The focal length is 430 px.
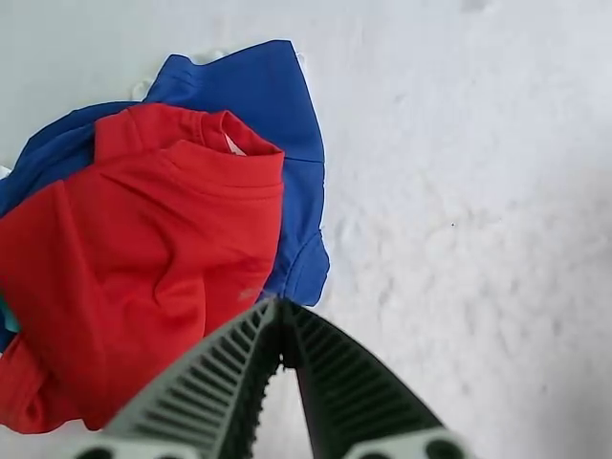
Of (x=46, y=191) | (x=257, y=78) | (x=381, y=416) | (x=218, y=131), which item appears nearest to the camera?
(x=381, y=416)

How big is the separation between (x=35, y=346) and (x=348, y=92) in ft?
0.87

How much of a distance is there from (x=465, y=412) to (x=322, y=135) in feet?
0.71

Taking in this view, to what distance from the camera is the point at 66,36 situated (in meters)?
0.36

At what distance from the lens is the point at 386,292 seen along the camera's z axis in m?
0.30

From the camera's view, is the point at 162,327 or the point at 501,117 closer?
the point at 162,327

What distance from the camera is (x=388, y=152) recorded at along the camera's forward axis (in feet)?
1.04

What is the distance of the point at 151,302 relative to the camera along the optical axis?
0.847 feet

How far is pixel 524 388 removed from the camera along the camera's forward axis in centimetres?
28.7

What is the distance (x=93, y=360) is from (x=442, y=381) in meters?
0.22

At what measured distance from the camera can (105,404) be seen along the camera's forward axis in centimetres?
24.0

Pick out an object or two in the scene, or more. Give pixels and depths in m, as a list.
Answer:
- red shirt (144, 267): 0.253 m
- blue shirt (259, 96): 0.306 m

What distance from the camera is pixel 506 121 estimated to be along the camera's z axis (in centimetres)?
31.3

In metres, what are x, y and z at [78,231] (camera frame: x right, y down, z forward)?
(-0.125, 0.001, 0.238)

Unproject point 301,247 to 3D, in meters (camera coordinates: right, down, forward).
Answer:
(-0.004, 0.011, 0.289)

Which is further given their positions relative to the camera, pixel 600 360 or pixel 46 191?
pixel 600 360

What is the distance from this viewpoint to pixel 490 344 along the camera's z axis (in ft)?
0.96
